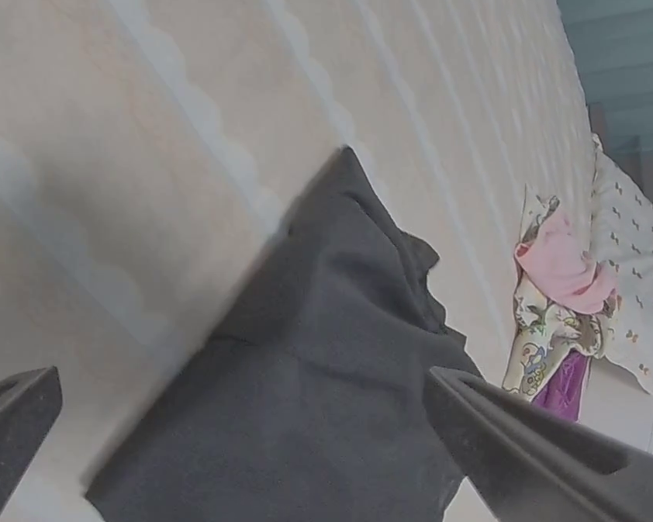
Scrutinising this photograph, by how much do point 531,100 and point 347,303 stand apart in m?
0.563

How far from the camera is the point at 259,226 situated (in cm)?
18.6

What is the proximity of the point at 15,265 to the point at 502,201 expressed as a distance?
466 mm

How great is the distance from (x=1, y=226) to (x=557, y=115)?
920mm

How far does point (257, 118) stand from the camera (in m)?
0.179

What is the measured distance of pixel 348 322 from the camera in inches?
7.41

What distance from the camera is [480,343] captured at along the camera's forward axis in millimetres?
430

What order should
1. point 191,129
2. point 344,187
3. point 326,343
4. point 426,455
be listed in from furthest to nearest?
point 426,455 → point 344,187 → point 326,343 → point 191,129

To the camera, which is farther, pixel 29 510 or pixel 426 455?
pixel 426 455

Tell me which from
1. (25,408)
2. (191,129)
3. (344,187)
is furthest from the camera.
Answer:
(344,187)

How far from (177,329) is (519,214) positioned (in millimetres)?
477

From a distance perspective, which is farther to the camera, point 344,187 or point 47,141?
point 344,187

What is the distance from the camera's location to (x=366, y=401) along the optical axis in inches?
8.42

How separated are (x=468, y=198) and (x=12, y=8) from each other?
370mm

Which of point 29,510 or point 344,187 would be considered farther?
point 344,187

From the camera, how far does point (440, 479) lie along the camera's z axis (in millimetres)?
317

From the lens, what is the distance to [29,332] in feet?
0.367

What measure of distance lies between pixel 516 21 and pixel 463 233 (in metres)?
0.420

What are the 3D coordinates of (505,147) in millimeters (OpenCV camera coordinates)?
(218, -127, 463)

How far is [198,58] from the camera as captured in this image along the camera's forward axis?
0.494 ft

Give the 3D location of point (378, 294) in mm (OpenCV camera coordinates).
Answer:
(25, 17, 204)

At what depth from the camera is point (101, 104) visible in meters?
0.122

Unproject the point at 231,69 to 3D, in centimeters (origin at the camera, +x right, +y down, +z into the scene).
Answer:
(-4.1, -8.6, 16.4)
